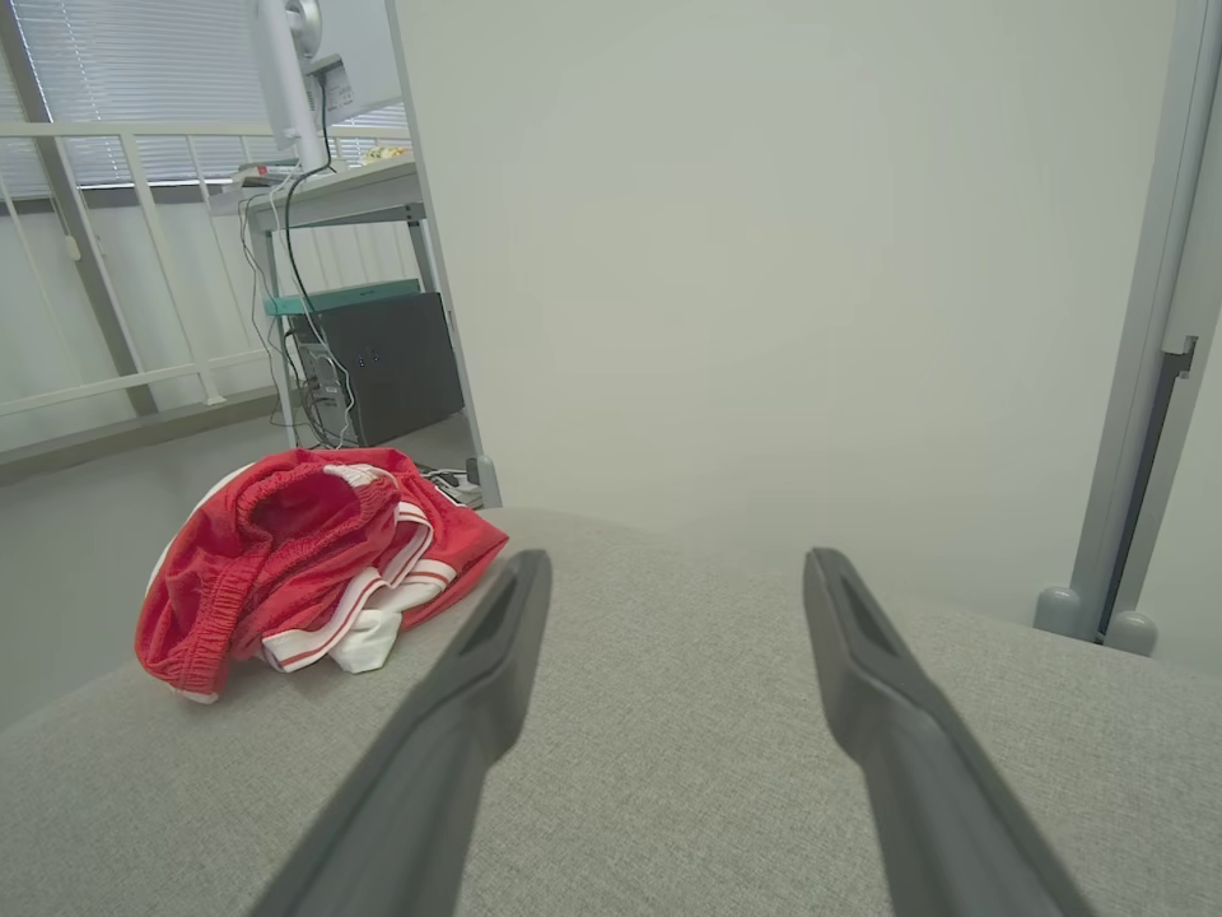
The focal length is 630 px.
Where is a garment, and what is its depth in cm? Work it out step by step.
Pixel: (298, 562)
Edges: (213, 702), (407, 457)
Span in pixels = sqrt((407 - 213)**2 + (702 - 457)**2) = 313 px
True span ~ 20.8 cm
Distance from the camera = focal length * true span / span in pixels = 630 * 20.8 / 313 = 41.9 cm
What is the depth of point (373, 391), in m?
2.172
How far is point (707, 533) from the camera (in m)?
0.925
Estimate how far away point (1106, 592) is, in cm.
63.1
